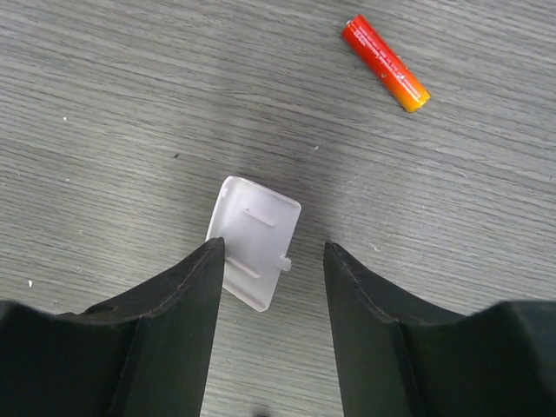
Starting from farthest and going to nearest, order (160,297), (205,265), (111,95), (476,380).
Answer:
1. (111,95)
2. (205,265)
3. (160,297)
4. (476,380)

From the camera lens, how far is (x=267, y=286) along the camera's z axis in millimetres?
146

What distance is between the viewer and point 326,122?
0.465 feet

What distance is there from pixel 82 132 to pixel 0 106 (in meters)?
0.034

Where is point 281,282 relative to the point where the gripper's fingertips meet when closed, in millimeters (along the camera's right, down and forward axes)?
(4, 16, 7)

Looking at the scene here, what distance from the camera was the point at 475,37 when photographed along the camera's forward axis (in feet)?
0.444

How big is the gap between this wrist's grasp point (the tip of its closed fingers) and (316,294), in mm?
31

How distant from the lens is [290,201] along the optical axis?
0.460 feet

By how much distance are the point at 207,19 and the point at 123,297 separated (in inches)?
4.30

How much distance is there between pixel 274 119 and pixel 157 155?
52 millimetres

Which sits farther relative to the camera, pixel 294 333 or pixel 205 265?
pixel 294 333

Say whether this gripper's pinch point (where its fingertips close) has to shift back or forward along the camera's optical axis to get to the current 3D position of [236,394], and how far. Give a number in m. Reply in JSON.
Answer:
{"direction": "forward", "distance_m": 0.019}

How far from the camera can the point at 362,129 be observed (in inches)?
5.61

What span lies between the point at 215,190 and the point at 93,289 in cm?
7.5

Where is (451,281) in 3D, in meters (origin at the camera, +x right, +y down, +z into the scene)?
(0.080, 0.034, 0.157)

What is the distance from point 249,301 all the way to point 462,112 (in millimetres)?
121

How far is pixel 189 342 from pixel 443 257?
0.388 ft

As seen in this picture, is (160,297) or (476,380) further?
(160,297)

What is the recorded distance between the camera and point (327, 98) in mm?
140

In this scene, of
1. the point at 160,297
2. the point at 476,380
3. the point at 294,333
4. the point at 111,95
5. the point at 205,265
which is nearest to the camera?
the point at 476,380

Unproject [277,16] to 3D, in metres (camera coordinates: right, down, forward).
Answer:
(-0.001, -0.075, 0.133)

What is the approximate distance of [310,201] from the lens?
0.149 meters

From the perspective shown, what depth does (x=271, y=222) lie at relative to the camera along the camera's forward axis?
5.57 inches

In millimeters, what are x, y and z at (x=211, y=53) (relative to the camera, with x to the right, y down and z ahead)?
(-27, -62, 136)

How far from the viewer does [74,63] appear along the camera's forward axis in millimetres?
137

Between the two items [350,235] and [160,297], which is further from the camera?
[350,235]

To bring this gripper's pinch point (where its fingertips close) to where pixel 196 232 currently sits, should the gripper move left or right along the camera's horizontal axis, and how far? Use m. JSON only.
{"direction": "left", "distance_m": 0.034}
